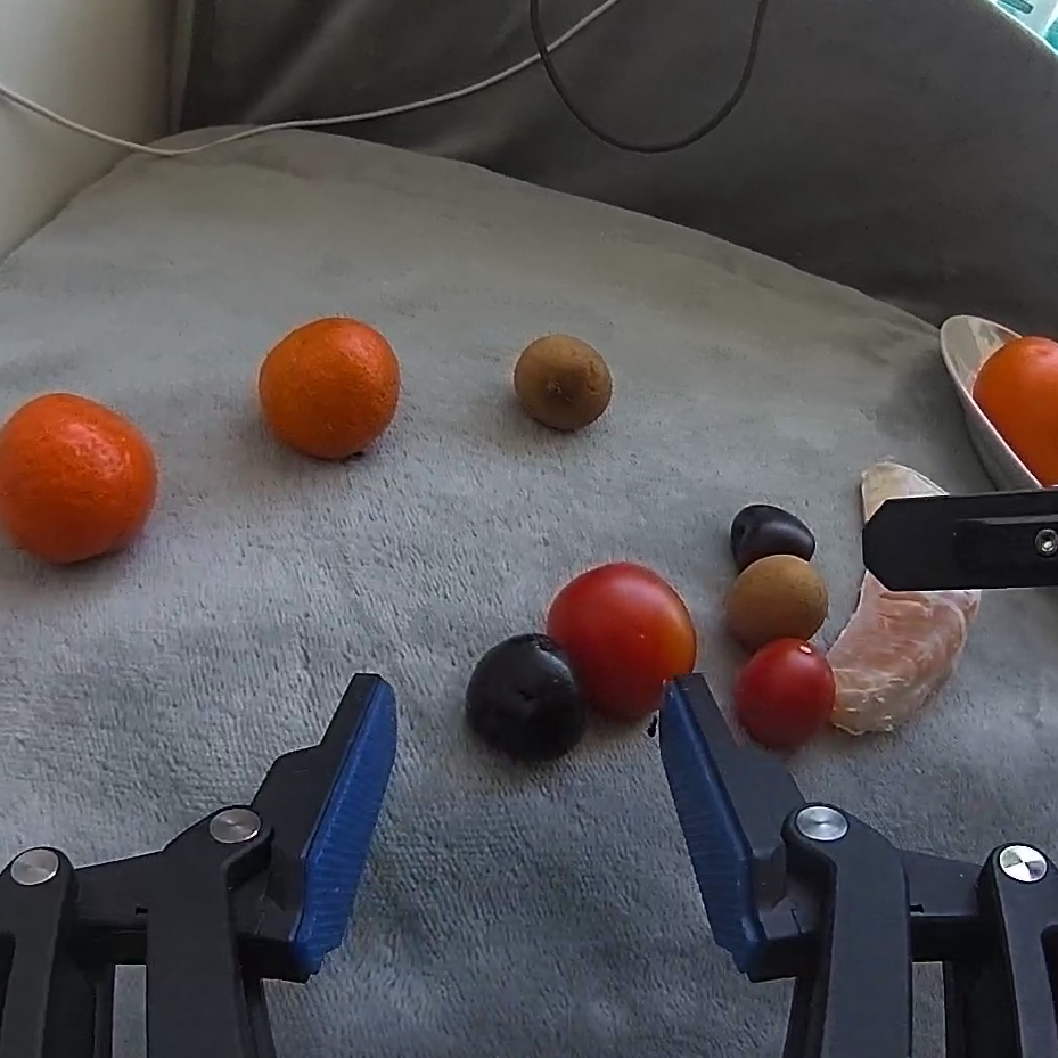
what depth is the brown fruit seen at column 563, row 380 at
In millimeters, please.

About 193 mm

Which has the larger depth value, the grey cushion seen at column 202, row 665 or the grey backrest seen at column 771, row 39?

The grey backrest

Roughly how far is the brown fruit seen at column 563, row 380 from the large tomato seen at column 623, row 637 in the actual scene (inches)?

About 3.3 in

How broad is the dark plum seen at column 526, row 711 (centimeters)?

About 2.3 cm

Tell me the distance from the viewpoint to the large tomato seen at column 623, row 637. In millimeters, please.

About 139 mm

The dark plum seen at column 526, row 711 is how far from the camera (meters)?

About 0.128 m

